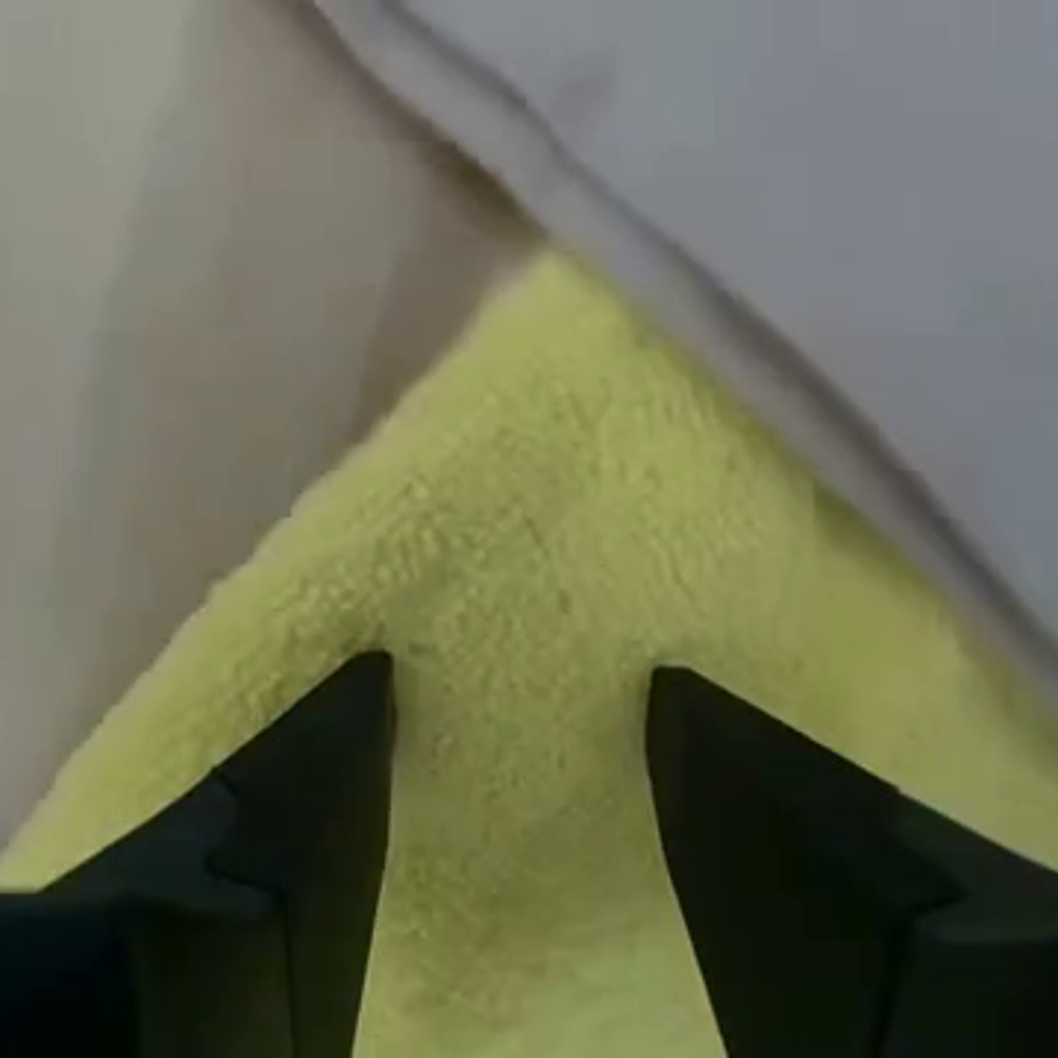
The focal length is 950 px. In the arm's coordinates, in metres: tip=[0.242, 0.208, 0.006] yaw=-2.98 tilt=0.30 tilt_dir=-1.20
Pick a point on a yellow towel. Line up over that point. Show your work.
Yellow towel: pixel (571, 530)
Where the gripper would land: (524, 692)
Gap right in the image: about 0.005 m
Gap up in the image: about 0.018 m
Image right, in the arm's axes = (cos(yaw), sin(yaw)) = (cos(-2.98), sin(-2.98)) = (-0.987, -0.161)
Image up, in the arm's axes = (-sin(yaw), cos(yaw)) = (0.161, -0.987)
Move = gap right * image right + gap up * image up = 0.005 * (-0.987, -0.161) + 0.018 * (0.161, -0.987) = (-0.002, -0.019) m
Target = tip + move = (0.242, 0.208) + (-0.002, -0.019) = (0.240, 0.189) m
Distance to move = sqrt((-0.002)^2 + (-0.019)^2) = 0.019 m
Lined up before moving (within 0.02 m)? 0.019 < 0.02, so yes
